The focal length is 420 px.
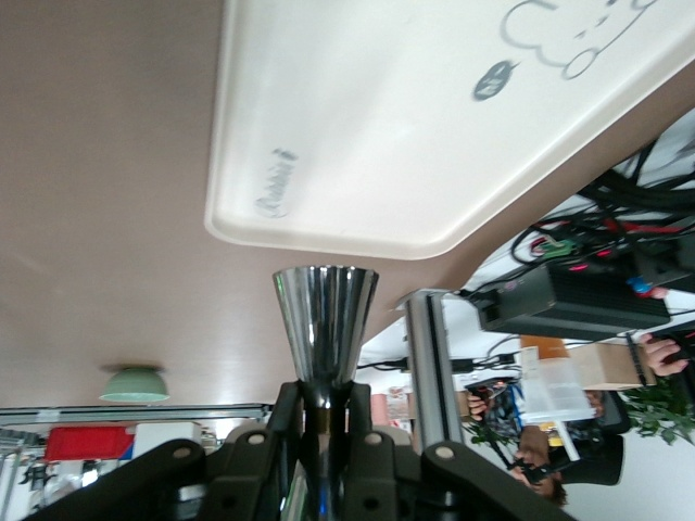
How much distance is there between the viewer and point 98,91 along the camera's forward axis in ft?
0.728

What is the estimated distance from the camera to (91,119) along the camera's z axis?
239mm

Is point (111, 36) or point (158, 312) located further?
point (158, 312)

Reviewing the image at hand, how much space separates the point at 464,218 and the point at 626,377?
0.839 meters

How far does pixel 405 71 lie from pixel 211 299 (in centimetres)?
39.0

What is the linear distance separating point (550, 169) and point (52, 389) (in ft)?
4.114

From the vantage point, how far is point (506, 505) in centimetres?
9.0

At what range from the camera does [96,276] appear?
0.439 m

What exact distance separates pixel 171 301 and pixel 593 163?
47.1 cm

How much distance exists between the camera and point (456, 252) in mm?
432

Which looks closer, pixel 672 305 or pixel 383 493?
pixel 383 493

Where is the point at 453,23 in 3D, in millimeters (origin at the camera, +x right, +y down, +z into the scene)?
(48, -113, 195)

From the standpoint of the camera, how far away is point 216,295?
1.686ft

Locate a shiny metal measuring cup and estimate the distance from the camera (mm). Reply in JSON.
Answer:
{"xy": [325, 322], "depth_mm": 146}

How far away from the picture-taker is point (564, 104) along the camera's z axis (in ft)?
0.814

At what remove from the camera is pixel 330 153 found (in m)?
0.277

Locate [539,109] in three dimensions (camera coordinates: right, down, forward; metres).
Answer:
(0.113, -0.094, 0.251)

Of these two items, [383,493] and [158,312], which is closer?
[383,493]
